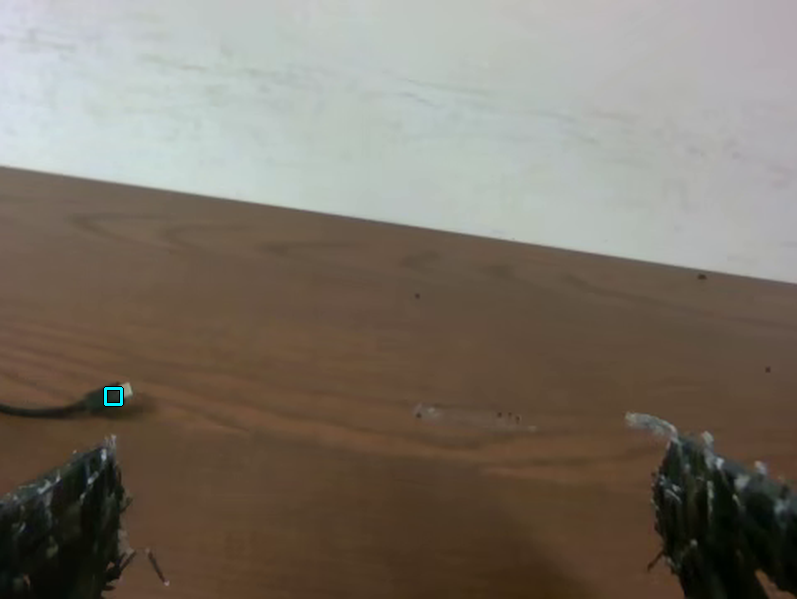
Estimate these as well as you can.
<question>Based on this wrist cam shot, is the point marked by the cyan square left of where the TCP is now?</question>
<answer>Yes.</answer>
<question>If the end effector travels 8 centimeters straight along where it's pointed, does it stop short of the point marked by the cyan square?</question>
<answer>Yes.</answer>
